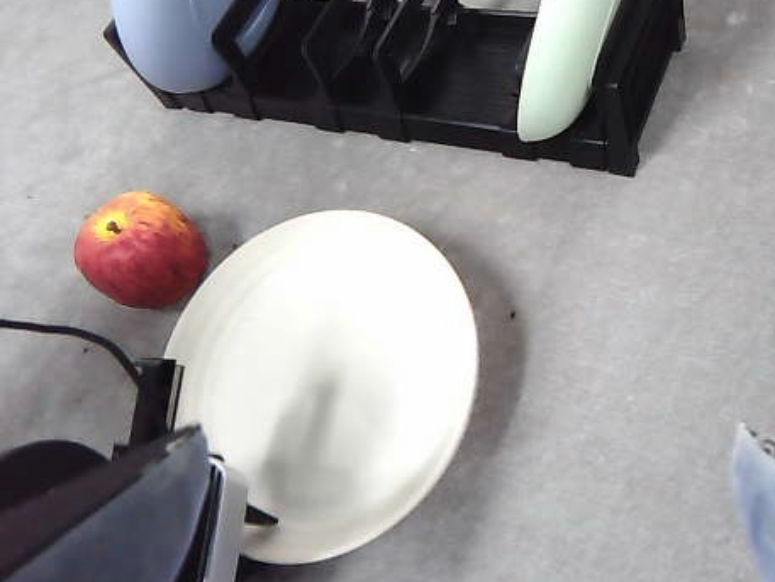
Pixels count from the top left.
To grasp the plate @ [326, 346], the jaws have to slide left.
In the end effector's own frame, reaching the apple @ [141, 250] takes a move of 214 millimeters left, 72 millimeters down and 340 millimeters forward.
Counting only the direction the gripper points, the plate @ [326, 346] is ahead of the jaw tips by 315 millimeters.
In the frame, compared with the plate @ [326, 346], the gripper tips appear lower.
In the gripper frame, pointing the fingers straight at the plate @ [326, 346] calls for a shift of 99 millimeters left and 127 millimeters down.
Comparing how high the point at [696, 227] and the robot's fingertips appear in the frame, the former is higher.
